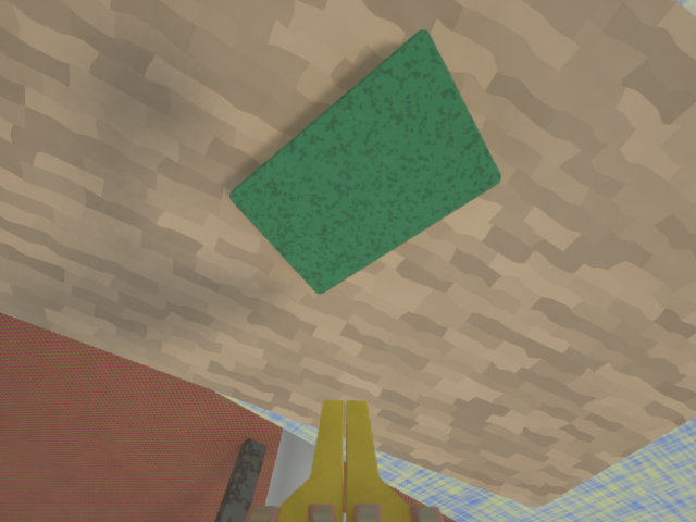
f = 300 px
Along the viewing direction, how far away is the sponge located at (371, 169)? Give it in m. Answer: 0.133 m
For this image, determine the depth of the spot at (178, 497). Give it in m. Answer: 1.795 m
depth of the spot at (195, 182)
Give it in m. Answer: 0.164 m
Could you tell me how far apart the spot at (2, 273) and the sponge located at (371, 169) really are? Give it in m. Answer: 0.252 m
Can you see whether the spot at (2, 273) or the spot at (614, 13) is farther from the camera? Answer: the spot at (2, 273)
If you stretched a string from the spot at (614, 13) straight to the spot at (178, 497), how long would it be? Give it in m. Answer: 2.537 m
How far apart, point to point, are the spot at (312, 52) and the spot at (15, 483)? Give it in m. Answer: 2.952 m
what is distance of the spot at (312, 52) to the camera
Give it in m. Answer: 0.135 m
